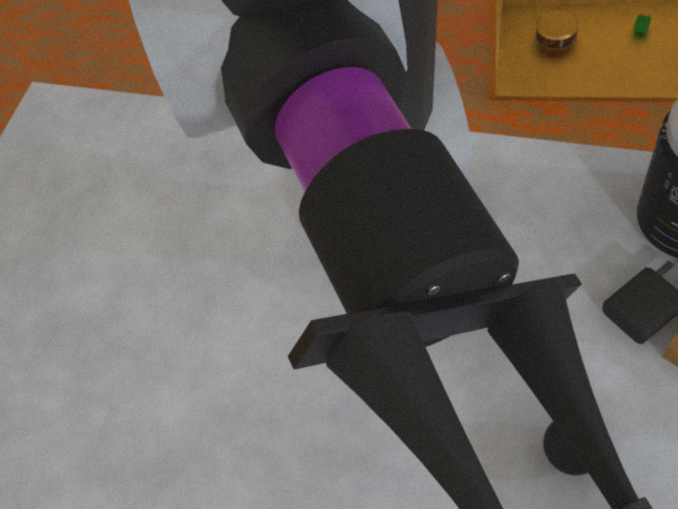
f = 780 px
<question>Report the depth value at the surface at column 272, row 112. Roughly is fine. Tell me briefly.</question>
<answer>About 0.32 m.</answer>
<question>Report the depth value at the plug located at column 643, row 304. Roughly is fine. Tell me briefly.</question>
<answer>About 0.60 m.</answer>
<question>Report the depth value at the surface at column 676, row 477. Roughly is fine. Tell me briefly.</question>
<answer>About 0.55 m.</answer>
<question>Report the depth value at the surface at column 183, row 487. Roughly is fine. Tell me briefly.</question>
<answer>About 0.61 m.</answer>
